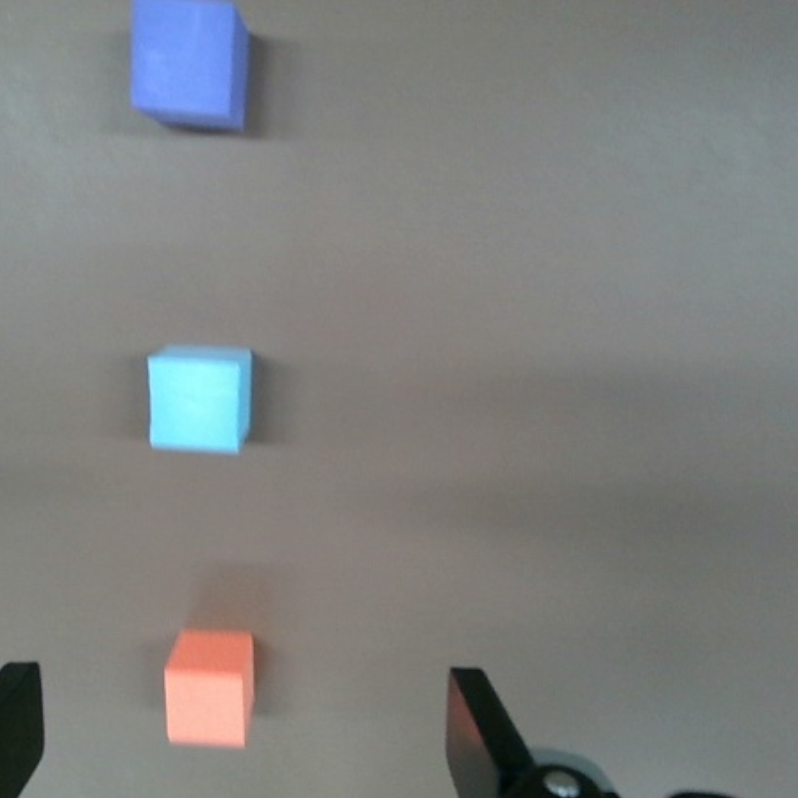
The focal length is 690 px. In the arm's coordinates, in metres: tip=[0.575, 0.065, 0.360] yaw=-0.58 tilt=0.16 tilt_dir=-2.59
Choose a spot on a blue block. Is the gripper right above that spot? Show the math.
Blue block: pixel (188, 43)
Going straight down, the gripper lands at: (310, 386)
Error right in the picture ~ -0.068 m
Error up in the picture ~ 0.216 m
Picture right, in the arm's axes = (cos(yaw), sin(yaw)) = (cos(-0.58), sin(-0.58)) = (0.836, -0.548)
Picture up, in the arm's axes = (-sin(yaw), cos(yaw)) = (0.548, 0.836)
Move = error right * picture right + error up * picture up = -0.068 * (0.836, -0.548) + 0.216 * (0.548, 0.836) = (0.062, 0.218) m
Target = tip + move = (0.575, 0.065) + (0.062, 0.218) = (0.637, 0.283) m
Distance to move = sqrt(0.062**2 + 0.218**2) = 0.227 m
Lined up (within 0.02 m)? 0.227 >= 0.02, so no
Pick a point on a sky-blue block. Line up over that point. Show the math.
Sky-blue block: pixel (199, 382)
Going straight down, the gripper lands at: (310, 386)
Error right in the picture ~ -0.071 m
Error up in the picture ~ 0.014 m
Picture right, in the arm's axes = (cos(yaw), sin(yaw)) = (cos(-0.58), sin(-0.58)) = (0.836, -0.548)
Picture up, in the arm's axes = (-sin(yaw), cos(yaw)) = (0.548, 0.836)
Move = error right * picture right + error up * picture up = -0.071 * (0.836, -0.548) + 0.014 * (0.548, 0.836) = (-0.052, 0.051) m
Target = tip + move = (0.575, 0.065) + (-0.052, 0.051) = (0.523, 0.116) m
Distance to move = sqrt((-0.052)**2 + 0.051**2) = 0.073 m
Lined up before moving (within 0.02 m)? 0.073 >= 0.02, so no
